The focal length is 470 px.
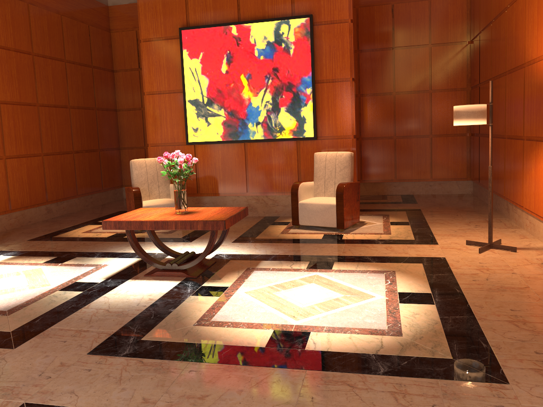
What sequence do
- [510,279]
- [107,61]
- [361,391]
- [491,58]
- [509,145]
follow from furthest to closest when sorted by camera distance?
[107,61] > [491,58] > [509,145] > [510,279] > [361,391]

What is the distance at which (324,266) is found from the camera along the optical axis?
4356 millimetres

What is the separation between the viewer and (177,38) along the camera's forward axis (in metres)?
7.09

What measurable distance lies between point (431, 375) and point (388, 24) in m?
7.31

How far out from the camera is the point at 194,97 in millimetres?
7053

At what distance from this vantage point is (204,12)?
6.93 meters

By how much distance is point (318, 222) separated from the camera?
5.92 metres

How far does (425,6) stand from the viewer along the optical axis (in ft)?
27.1

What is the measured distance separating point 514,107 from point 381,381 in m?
4.44

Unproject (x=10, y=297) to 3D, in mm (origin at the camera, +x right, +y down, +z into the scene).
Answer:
(-2151, 928, 3878)

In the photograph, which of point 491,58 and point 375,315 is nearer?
point 375,315

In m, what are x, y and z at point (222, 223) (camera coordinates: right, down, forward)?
(-0.41, 0.33, 3.97)

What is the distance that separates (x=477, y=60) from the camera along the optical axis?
7.63 meters

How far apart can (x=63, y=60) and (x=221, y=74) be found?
324cm

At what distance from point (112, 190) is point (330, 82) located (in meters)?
5.34

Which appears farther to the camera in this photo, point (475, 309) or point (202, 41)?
point (202, 41)

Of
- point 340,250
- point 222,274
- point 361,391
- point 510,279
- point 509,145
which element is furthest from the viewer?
point 509,145

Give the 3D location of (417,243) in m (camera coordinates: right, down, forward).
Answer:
(1.57, 0.63, 5.06)

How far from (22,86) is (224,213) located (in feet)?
15.9

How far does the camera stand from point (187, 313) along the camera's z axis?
334cm

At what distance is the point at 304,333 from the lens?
2.92 m

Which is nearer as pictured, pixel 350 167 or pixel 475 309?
pixel 475 309

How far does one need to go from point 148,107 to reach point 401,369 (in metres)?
5.92
